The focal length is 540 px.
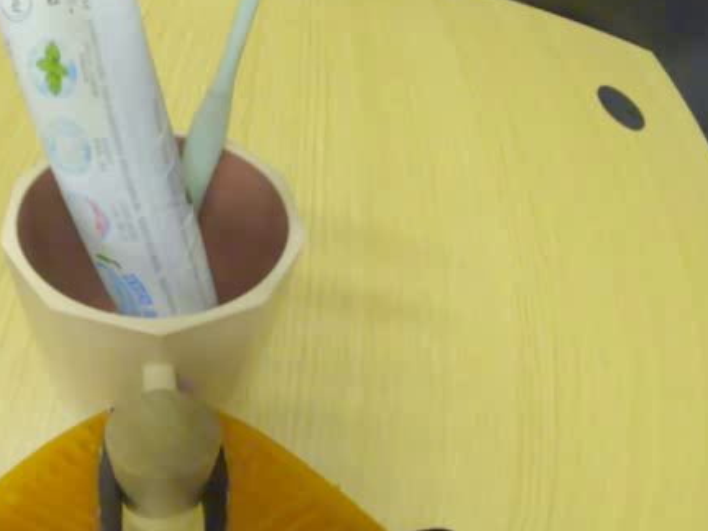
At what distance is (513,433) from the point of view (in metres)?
0.244

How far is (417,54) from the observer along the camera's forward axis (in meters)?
0.357

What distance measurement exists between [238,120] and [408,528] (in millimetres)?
251

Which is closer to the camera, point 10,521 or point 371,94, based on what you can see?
point 10,521

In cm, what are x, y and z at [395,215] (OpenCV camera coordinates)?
(2.3, -2.9, 27.9)

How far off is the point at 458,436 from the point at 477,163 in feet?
0.598

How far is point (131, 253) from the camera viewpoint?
124 millimetres

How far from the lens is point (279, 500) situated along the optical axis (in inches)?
3.86

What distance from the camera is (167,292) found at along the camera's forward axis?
0.136 meters

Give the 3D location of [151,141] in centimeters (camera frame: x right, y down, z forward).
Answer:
(-4.5, -3.1, 10.8)

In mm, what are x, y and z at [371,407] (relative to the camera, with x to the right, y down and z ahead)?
(11, 71, 226)

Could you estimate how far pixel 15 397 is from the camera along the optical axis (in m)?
0.174

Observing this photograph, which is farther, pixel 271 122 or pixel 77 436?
pixel 271 122

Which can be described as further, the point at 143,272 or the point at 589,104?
the point at 589,104

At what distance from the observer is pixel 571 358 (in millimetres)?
275

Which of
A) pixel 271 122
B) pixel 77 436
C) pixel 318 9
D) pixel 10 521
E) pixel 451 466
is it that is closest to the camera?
pixel 10 521

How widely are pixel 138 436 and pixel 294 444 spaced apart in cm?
12.6

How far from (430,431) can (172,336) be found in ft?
0.526

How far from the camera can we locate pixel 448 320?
0.259 metres

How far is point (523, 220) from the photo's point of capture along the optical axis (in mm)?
309

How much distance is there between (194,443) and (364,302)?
0.523 feet

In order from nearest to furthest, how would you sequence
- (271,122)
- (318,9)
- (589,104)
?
(271,122) < (318,9) < (589,104)

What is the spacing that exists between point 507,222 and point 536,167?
0.064m
